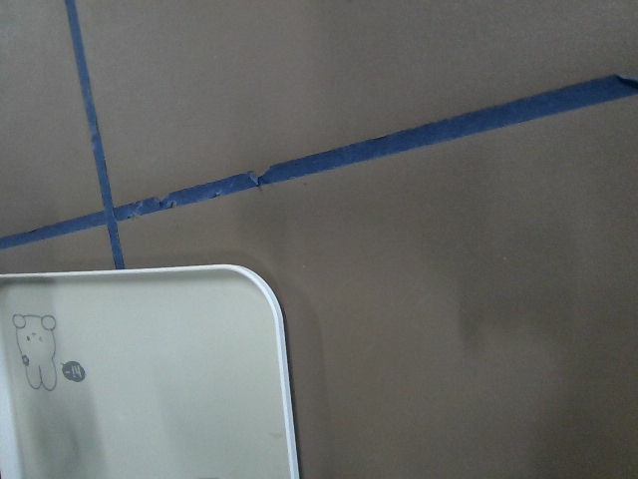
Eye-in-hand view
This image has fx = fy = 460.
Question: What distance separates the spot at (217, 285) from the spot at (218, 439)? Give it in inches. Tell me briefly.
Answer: Measured point to point, the spot at (217, 285) and the spot at (218, 439) are 4.0 inches apart.

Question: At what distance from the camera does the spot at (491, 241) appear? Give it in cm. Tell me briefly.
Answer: Seen from the camera, the spot at (491, 241) lies at a depth of 20.9 centimeters.

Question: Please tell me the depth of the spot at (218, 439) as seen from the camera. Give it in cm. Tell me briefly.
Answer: The spot at (218, 439) is at a depth of 29.5 centimeters.

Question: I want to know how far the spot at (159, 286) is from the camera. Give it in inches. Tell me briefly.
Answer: The spot at (159, 286) has a depth from the camera of 12.1 inches.

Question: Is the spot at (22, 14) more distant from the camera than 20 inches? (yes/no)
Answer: no

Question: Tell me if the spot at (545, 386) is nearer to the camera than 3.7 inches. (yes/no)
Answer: no

